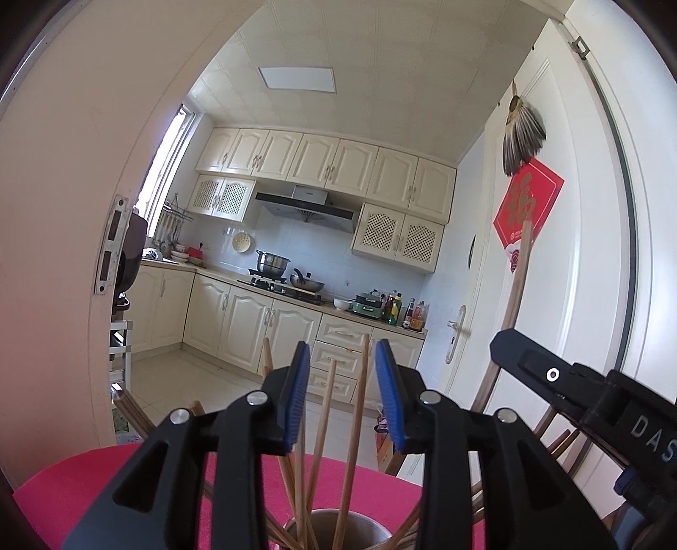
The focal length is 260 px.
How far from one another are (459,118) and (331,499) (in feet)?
6.71

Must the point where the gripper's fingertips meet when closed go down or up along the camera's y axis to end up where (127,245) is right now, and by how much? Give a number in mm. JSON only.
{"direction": "up", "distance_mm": 148}

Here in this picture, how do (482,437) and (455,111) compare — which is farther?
(455,111)

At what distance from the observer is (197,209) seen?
2.36m

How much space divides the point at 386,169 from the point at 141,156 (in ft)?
7.02

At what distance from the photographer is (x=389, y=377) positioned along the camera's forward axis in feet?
0.31

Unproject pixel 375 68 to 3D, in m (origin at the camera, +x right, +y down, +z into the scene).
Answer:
(0.217, -1.340, 1.206)

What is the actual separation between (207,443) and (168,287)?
6.886ft

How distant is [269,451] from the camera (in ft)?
0.22

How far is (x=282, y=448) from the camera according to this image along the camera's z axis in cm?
6.6

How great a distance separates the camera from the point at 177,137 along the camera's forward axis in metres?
1.94

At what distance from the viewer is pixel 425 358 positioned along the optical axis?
1738 millimetres

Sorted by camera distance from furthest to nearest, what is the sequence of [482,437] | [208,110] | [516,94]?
[208,110]
[516,94]
[482,437]

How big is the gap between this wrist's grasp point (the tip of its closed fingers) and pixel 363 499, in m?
0.28

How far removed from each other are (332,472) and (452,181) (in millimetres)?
2349

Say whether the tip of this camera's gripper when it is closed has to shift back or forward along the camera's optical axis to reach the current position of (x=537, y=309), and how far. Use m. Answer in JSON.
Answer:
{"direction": "forward", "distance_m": 0.360}

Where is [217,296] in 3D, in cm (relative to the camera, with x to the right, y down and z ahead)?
(-104.0, 10.9, 202.9)

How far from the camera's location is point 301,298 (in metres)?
2.15

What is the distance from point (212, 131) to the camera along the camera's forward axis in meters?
2.27

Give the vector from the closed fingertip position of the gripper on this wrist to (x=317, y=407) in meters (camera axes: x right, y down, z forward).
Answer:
(-0.181, 0.916, 1.715)

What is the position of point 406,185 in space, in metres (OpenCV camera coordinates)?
(0.566, -0.848, 2.093)

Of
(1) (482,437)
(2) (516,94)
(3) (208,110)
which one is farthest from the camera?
(3) (208,110)

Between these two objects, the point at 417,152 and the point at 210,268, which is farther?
the point at 210,268

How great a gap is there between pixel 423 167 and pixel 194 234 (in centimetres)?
245.8

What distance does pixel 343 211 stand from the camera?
2.07 m

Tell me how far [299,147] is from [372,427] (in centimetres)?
245.2

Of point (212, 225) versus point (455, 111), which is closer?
point (455, 111)
